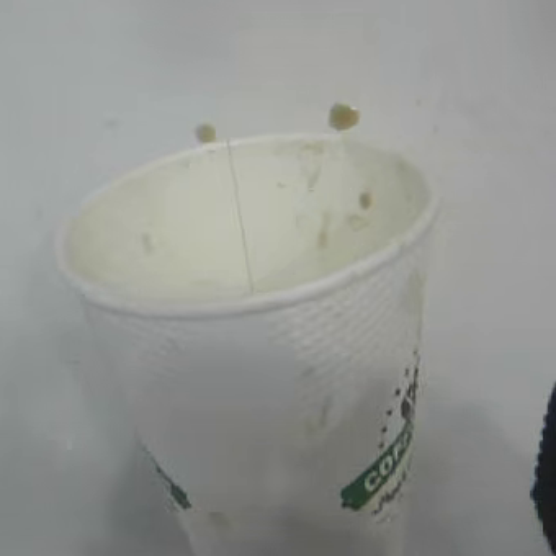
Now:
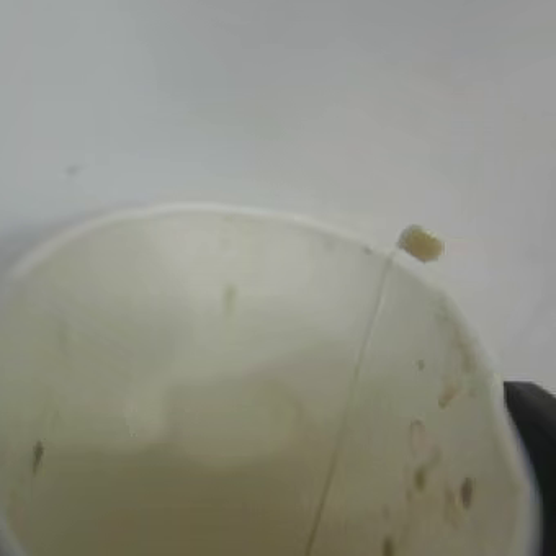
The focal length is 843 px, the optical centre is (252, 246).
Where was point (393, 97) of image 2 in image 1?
[310, 14]
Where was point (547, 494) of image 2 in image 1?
on the gripper
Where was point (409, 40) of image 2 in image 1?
out of view
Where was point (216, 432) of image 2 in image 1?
[228, 279]
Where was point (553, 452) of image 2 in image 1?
on the gripper
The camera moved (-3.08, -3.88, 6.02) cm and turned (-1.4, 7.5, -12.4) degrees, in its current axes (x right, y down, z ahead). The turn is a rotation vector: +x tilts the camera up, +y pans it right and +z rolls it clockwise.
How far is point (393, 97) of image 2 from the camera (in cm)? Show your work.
In image 1: (310, 14)
Lens distortion: small
Without the rotation = (310, 14) rotated by (1.4, -7.5, 12.4) degrees = (251, -1)
Disparity in x = 251 − 393 = -142 px
Pixels from centre = 251 − 252 = -1 px
Depth = (focal length × move right − pixels from centre × move ahead) ÷ disparity = (843 × (-3.08) − (-1) × 6.02) ÷ (-142) = (-2596.44 − (-6.02)) ÷ (-142) = -2590.42 ÷ (-142) = 18.2 cm
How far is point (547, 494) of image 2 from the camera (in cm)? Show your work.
In image 1: it moves with the camera, so can't triangulate
Depth by eye ≈ 10.3 cm
